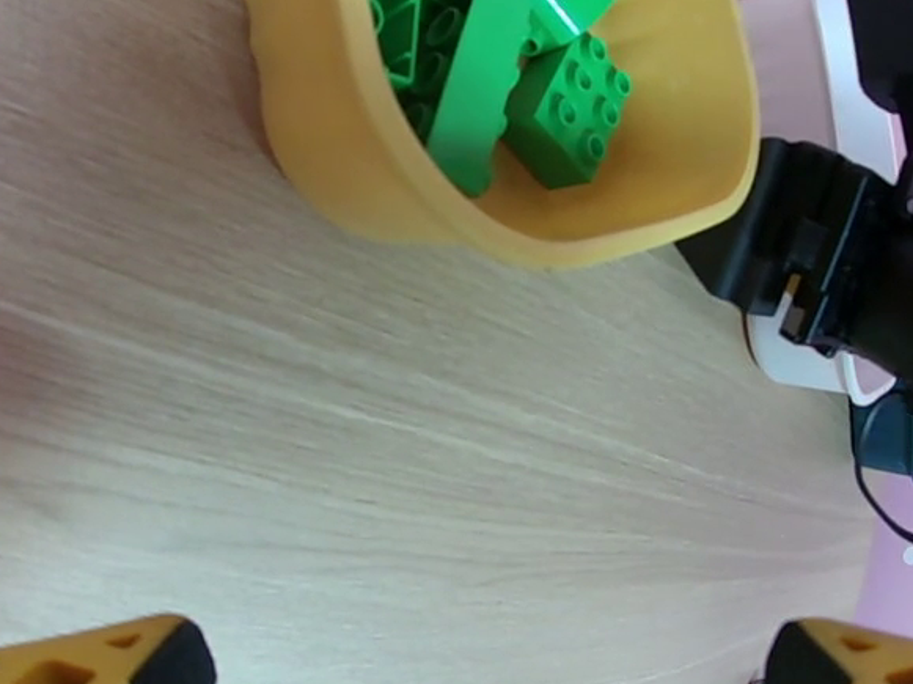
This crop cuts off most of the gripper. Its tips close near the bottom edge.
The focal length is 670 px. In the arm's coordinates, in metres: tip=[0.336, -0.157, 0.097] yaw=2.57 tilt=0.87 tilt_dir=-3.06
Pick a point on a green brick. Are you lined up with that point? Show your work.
Green brick: pixel (568, 99)
Where the gripper would land if lowered straight down: (249, 534)
Gap right in the image: about 0.090 m
Gap up in the image: about 0.124 m
Image right, in the arm's axes = (cos(yaw), sin(yaw)) = (cos(2.57), sin(2.57)) = (-0.841, 0.541)
Image up, in the arm's axes = (-sin(yaw), cos(yaw)) = (-0.541, -0.841)
Move = gap right * image right + gap up * image up = 0.090 * (-0.841, 0.541) + 0.124 * (-0.541, -0.841) = (-0.143, -0.056) m
New position = tip + move = (0.336, -0.157) + (-0.143, -0.056) = (0.193, -0.213) m
Length of the move = sqrt((-0.143)^2 + (-0.056)^2) = 0.154 m
Lined up (within 0.02 m)? 0.154 >= 0.02, so no
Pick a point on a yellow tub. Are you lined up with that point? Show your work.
Yellow tub: pixel (678, 172)
Where the gripper would land if lowered straight down: (249, 534)
Gap right in the image: about 0.136 m
Gap up in the image: about 0.109 m
Image right, in the arm's axes = (cos(yaw), sin(yaw)) = (cos(2.57), sin(2.57)) = (-0.841, 0.541)
Image up, in the arm's axes = (-sin(yaw), cos(yaw)) = (-0.541, -0.841)
Move = gap right * image right + gap up * image up = 0.136 * (-0.841, 0.541) + 0.109 * (-0.541, -0.841) = (-0.173, -0.018) m
New position = tip + move = (0.336, -0.157) + (-0.173, -0.018) = (0.163, -0.175) m
Length of the move = sqrt((-0.173)^2 + (-0.018)^2) = 0.174 m
Lined up (within 0.02 m)? 0.174 >= 0.02, so no
